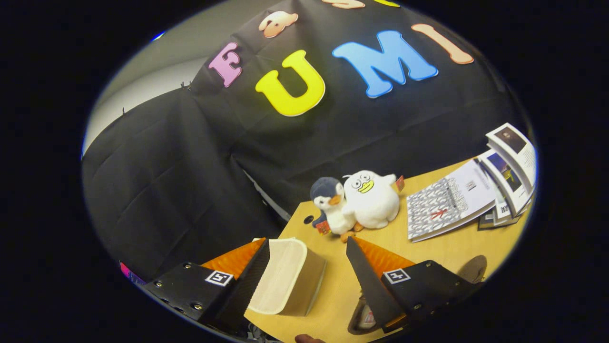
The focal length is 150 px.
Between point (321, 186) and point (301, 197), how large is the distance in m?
0.534

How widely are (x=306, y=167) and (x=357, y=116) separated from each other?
37.7 cm

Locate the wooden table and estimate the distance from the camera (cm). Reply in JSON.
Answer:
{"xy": [342, 281], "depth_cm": 28.0}

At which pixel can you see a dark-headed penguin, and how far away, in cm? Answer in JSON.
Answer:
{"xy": [330, 205], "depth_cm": 39.1}

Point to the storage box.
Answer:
(285, 278)

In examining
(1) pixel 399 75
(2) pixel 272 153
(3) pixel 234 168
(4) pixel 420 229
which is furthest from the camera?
(3) pixel 234 168

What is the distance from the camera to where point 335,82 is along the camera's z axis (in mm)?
479

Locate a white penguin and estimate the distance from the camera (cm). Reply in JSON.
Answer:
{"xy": [372, 198], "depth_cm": 36.7}

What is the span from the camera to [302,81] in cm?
51.9

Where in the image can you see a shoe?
(362,317)

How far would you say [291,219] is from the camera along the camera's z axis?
68.2 centimetres

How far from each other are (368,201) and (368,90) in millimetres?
445

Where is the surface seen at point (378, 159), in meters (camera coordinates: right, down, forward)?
(0.295, -0.068, 0.598)

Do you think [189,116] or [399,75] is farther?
[189,116]

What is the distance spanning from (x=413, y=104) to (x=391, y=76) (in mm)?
143

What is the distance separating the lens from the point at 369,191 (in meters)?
0.372

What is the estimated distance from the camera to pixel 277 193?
969 millimetres

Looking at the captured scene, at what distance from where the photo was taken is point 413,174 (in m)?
0.557

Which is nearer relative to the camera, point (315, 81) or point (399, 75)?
point (399, 75)

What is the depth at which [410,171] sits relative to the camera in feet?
1.827

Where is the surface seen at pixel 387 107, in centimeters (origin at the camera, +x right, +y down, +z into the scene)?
(28.9, -27.8, 46.4)

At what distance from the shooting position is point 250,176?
37.87 inches
